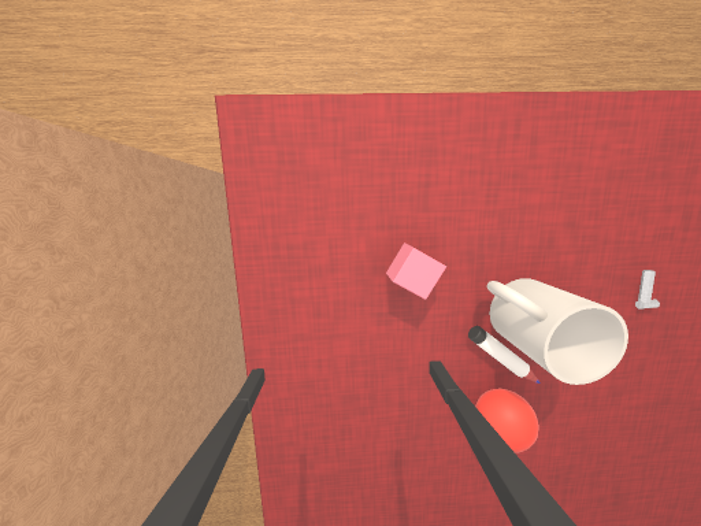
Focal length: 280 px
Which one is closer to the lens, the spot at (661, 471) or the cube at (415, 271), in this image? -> The cube at (415, 271) is in front.
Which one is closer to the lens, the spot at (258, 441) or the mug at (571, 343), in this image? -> The mug at (571, 343) is in front.
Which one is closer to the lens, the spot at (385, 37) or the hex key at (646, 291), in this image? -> The hex key at (646, 291) is in front.
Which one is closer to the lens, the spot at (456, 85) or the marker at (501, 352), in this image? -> The marker at (501, 352) is in front.
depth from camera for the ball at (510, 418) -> Somewhere near 260 mm.
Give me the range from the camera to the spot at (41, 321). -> 312 mm from the camera.
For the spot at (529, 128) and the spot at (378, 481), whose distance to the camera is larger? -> The spot at (378, 481) is deeper.
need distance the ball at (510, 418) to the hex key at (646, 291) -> Around 197 mm.
